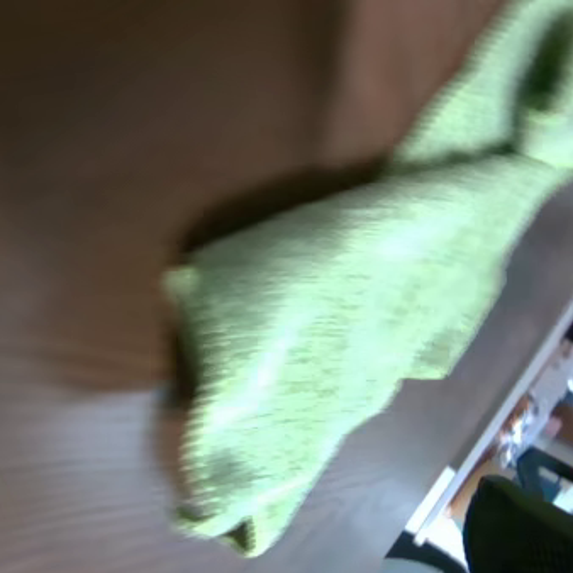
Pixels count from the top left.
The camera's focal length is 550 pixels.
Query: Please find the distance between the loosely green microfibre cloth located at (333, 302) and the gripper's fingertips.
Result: 71 millimetres.
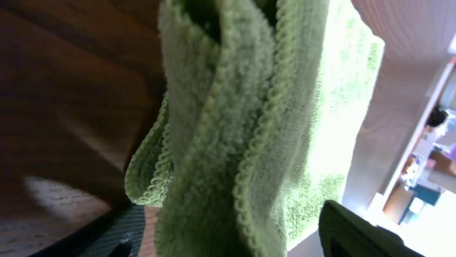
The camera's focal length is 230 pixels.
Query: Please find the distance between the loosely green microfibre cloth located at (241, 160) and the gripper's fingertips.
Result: 42 millimetres.
